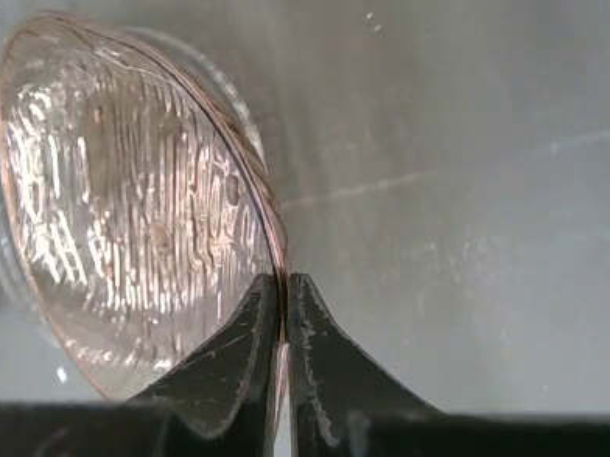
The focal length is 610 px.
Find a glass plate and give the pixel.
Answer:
(136, 215)

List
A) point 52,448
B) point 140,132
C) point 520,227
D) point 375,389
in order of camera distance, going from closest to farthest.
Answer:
point 52,448, point 375,389, point 140,132, point 520,227

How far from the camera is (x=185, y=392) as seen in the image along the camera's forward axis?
0.259ft

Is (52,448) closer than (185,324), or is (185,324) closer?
(52,448)

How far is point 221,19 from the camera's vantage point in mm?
235

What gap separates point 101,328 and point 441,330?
127 mm

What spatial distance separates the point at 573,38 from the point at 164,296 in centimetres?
15.5

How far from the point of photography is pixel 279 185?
247 mm

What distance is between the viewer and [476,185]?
0.716 ft

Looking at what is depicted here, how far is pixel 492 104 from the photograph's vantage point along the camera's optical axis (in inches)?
8.20

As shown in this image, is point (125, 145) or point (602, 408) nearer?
point (125, 145)

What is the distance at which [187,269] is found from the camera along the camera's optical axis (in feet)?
0.60

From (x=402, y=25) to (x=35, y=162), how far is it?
0.452ft

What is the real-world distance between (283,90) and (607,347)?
0.15m

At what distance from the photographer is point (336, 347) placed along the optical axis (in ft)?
0.32

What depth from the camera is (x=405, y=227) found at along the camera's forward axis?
23.3 cm

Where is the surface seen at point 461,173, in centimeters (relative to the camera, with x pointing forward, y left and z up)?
(21.9, -5.6, 2.0)

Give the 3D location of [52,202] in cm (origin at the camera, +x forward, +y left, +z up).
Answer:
(21.6, 9.0, 0.9)
